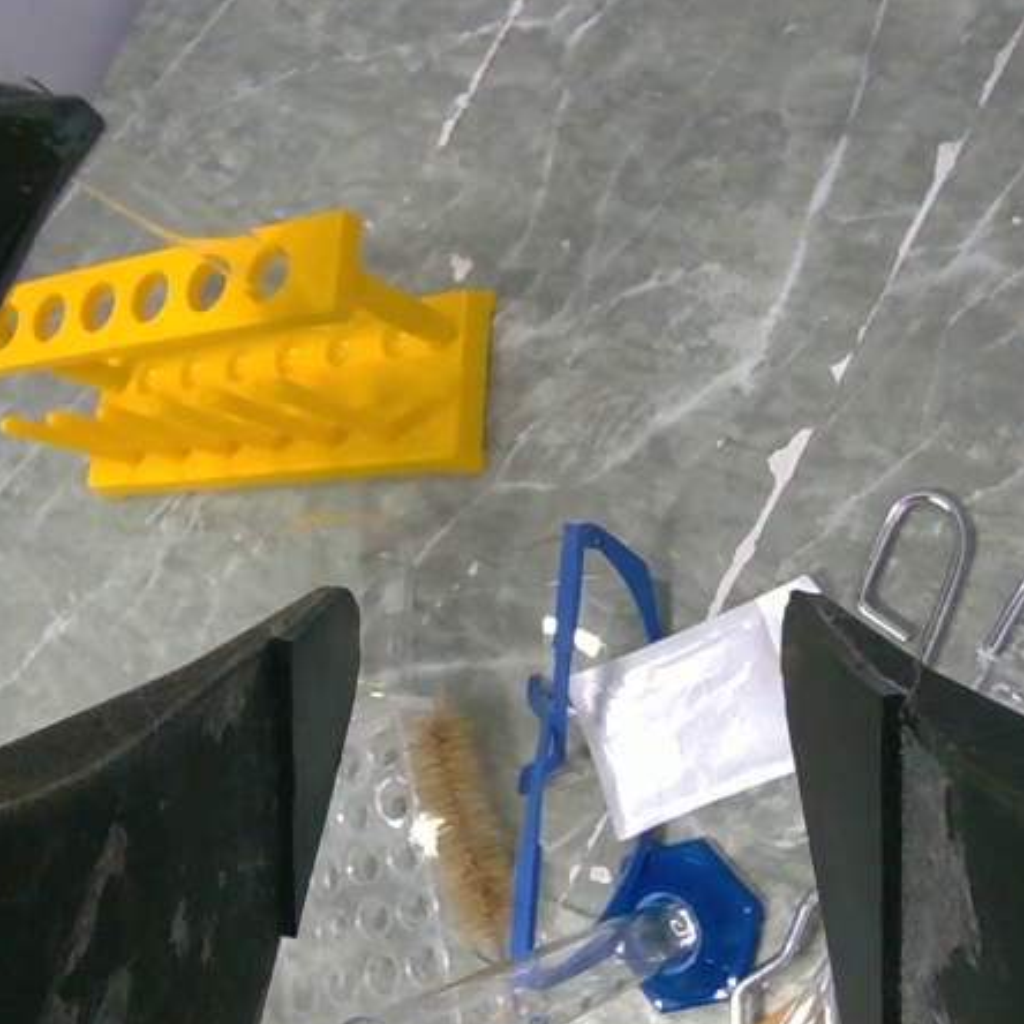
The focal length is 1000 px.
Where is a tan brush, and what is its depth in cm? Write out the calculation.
Location: (476, 866)
Endpoints: (429, 712), (500, 951)
Apparent size = sqrt((500 - 429)^2 + (951 - 712)^2) = 249 px
Physical size: about 8.9 cm
Distance from the camera = focal length * physical size / apparent size = 1000 * 8.9 / 249 = 35.7 cm
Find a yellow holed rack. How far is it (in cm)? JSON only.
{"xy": [280, 374], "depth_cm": 42.0}
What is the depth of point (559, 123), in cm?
43.5
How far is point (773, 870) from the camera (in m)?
0.33
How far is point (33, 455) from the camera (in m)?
0.56
